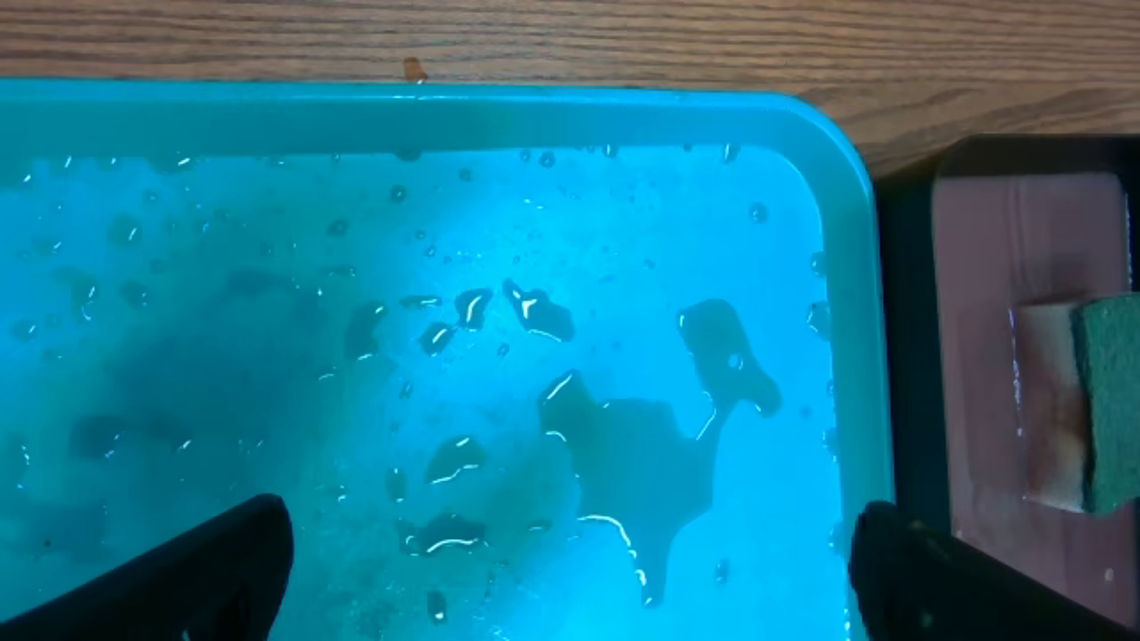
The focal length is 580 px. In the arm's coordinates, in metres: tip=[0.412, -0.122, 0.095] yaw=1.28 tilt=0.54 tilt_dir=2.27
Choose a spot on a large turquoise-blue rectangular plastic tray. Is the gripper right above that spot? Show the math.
Large turquoise-blue rectangular plastic tray: pixel (476, 314)
Spot straight below the gripper: (473, 422)
Gap right in the picture ~ 0.001 m
Gap up in the picture ~ 0.036 m
Picture right, in the arm's axes = (cos(yaw), sin(yaw)) = (cos(1.28), sin(1.28)) = (0.287, 0.958)
Picture up, in the arm's axes = (-sin(yaw), cos(yaw)) = (-0.958, 0.287)
Move = gap right * picture right + gap up * picture up = 0.001 * (0.287, 0.958) + 0.036 * (-0.958, 0.287) = (-0.034, 0.011) m
New position = tip + move = (0.412, -0.122) + (-0.034, 0.011) = (0.378, -0.111) m
Distance to move = sqrt((-0.034)**2 + 0.011**2) = 0.036 m
Lined up (within 0.02 m)? 0.036 >= 0.02, so no
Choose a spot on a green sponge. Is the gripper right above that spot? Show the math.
Green sponge: pixel (1107, 319)
Spot straight below the gripper: (473, 422)
Gap right in the picture ~ 0.263 m
Gap up in the picture ~ 0.035 m
Picture right, in the arm's axes = (cos(yaw), sin(yaw)) = (cos(1.28), sin(1.28)) = (0.287, 0.958)
Picture up, in the arm's axes = (-sin(yaw), cos(yaw)) = (-0.958, 0.287)
Move = gap right * picture right + gap up * picture up = 0.263 * (0.287, 0.958) + 0.035 * (-0.958, 0.287) = (0.042, 0.262) m
New position = tip + move = (0.412, -0.122) + (0.042, 0.262) = (0.454, 0.140) m
Distance to move = sqrt(0.042**2 + 0.262**2) = 0.265 m
Lined up (within 0.02 m)? 0.265 >= 0.02, so no
